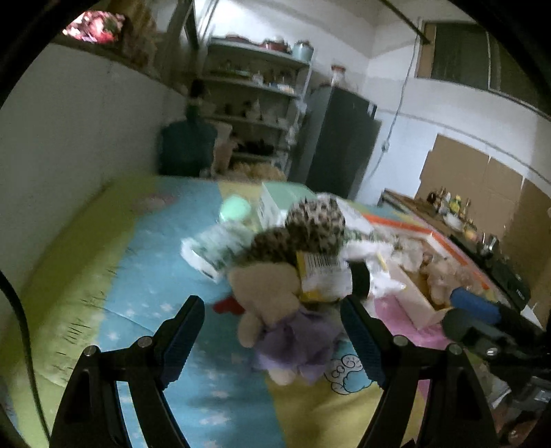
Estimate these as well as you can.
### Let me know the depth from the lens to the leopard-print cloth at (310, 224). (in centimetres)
20.0 centimetres

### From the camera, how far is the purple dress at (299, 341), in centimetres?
12.8 centimetres

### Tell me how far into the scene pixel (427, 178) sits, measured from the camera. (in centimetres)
140.0 centimetres

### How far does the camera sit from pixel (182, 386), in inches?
4.2 inches

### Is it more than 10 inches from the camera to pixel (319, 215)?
no

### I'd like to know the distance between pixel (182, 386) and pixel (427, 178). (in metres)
1.998 metres

